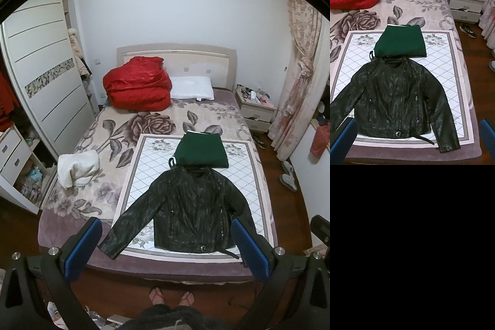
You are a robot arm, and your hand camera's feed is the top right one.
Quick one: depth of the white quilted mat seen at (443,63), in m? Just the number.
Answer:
0.896
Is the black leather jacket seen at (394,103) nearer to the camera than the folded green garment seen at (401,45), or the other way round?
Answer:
black leather jacket
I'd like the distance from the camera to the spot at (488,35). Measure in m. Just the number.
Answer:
1.517
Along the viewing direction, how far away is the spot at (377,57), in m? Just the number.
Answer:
0.907
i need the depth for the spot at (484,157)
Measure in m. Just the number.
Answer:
1.047
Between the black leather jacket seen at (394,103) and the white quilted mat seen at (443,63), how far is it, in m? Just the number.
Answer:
0.393
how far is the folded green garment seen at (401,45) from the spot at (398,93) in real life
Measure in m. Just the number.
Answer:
0.304
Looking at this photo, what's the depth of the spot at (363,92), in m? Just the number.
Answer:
0.801
